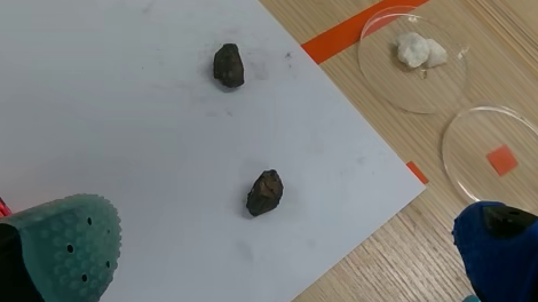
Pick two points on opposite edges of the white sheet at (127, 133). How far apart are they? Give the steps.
Physical size ≈ 19.9 cm
Edge pixels: (49, 200), (269, 13)
Size in pixels = sqrt((269 - 49)^2 + (200 - 13)^2) = 289 px
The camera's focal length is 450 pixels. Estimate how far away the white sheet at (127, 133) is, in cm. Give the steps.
Depth = focal length * physical size / size in pixels = 450 * 19.9 / 289 = 31.0 cm
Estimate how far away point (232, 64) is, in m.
0.296
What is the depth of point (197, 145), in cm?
28.9
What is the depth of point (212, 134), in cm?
29.4
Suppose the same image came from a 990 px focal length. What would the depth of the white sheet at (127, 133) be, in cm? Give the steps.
Depth = focal length * physical size / size in pixels = 990 * 19.9 / 289 = 68.2 cm
